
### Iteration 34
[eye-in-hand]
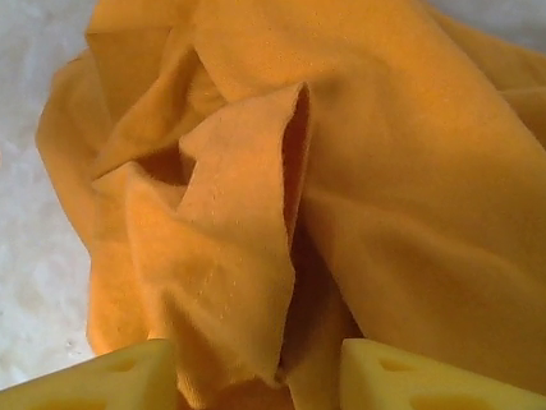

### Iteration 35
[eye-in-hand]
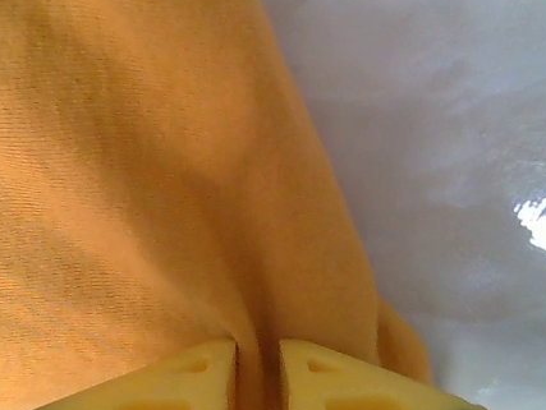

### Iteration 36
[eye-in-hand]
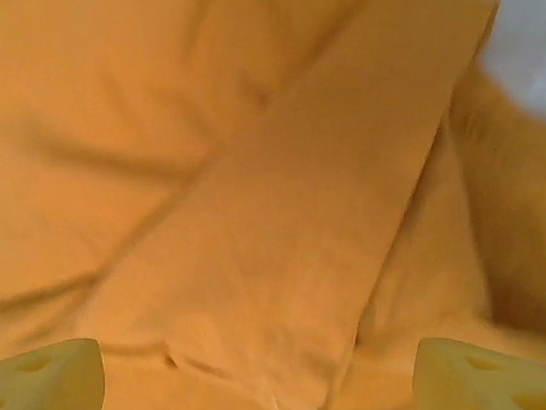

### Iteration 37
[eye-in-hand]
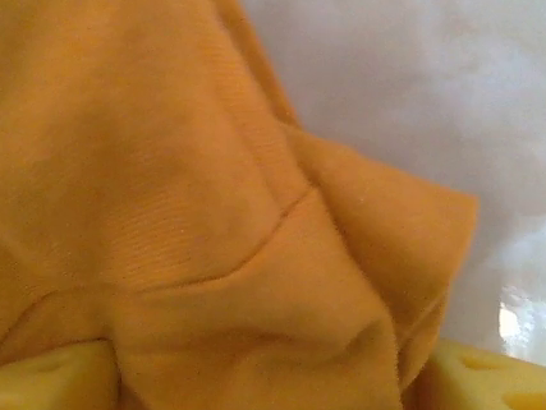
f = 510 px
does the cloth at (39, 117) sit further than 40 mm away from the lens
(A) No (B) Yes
(B) Yes
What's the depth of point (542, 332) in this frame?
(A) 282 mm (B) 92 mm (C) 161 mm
(B) 92 mm
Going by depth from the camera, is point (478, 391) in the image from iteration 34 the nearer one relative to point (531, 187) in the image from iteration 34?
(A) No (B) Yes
(B) Yes
